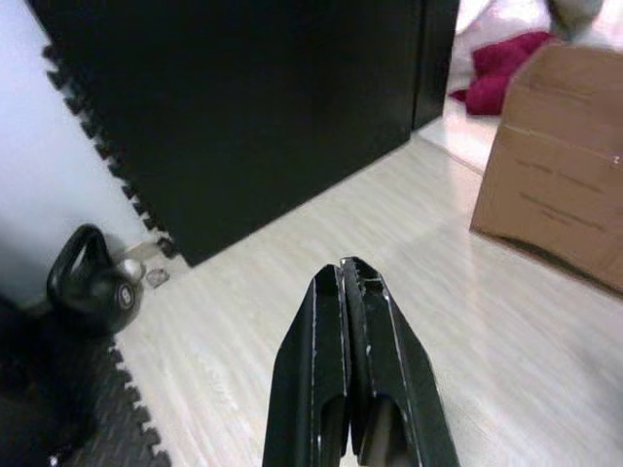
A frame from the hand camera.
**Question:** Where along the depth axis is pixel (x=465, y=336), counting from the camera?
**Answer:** 84.6 cm from the camera.

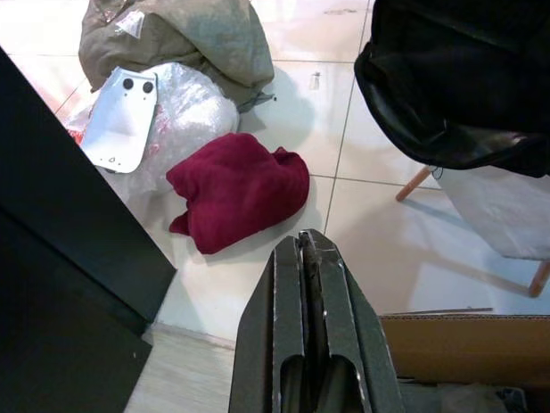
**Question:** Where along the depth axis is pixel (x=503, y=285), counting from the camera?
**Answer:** 76.6 cm from the camera.

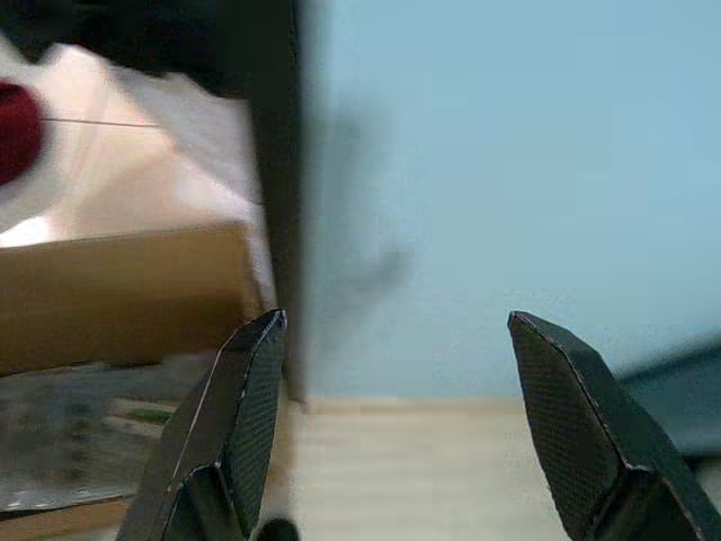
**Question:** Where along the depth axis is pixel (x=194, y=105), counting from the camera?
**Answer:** 44.9 cm from the camera.

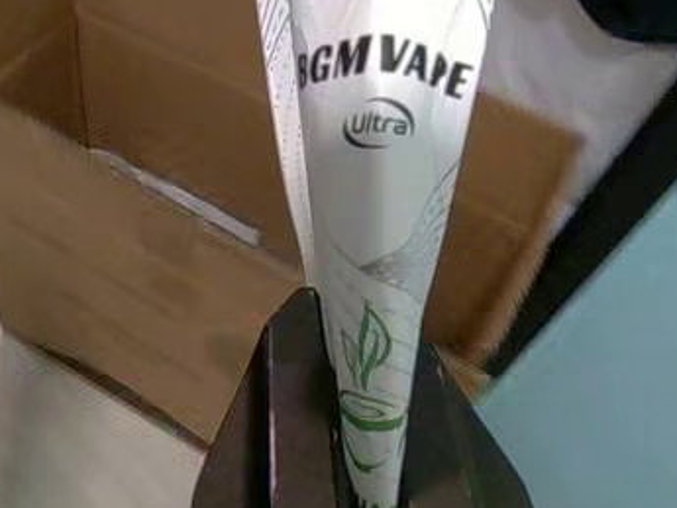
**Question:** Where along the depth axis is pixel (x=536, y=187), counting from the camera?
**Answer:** 52.9 cm from the camera.

